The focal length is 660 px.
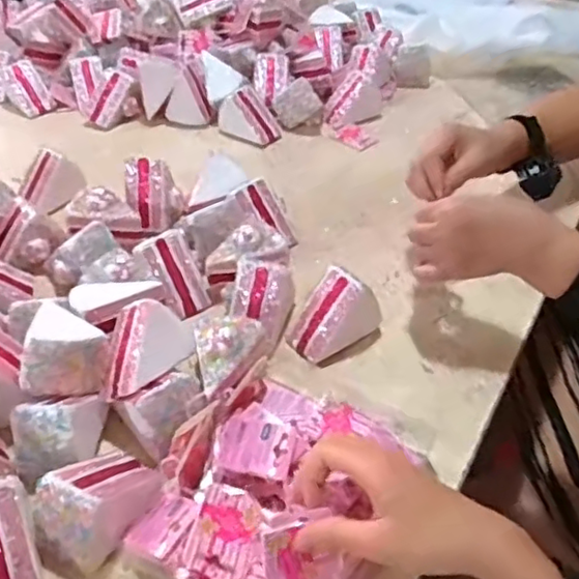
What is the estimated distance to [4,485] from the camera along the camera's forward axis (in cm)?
46.7

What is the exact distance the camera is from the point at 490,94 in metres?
1.00

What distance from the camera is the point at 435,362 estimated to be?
630mm

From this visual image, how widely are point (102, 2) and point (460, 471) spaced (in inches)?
38.94

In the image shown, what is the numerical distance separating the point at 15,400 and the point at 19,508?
0.338ft

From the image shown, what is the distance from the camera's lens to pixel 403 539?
1.357ft

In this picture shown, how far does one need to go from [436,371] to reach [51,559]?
359 millimetres

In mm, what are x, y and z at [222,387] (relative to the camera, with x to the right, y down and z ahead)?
(-56, 80, 546)

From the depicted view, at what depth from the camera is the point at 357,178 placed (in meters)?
0.87

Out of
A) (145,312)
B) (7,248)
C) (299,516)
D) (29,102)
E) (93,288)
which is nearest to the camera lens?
(299,516)

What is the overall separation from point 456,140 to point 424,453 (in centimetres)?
30.8

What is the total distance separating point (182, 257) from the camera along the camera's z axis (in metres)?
0.67

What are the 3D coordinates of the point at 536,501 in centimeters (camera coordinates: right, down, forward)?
(27.0, 23.2, 74.0)

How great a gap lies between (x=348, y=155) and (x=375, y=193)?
0.10 meters

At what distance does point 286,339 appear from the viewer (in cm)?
65.1

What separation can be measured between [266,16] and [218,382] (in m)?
0.66

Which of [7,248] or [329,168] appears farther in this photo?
[329,168]

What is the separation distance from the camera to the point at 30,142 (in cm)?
93.7

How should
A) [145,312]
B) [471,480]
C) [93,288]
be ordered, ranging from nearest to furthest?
[145,312] < [93,288] < [471,480]

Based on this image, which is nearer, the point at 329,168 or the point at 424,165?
the point at 424,165

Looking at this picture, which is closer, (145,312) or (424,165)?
(145,312)

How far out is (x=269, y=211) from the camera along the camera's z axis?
73.9 cm

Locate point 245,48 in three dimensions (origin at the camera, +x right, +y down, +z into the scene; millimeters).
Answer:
(-69, -381, 1012)
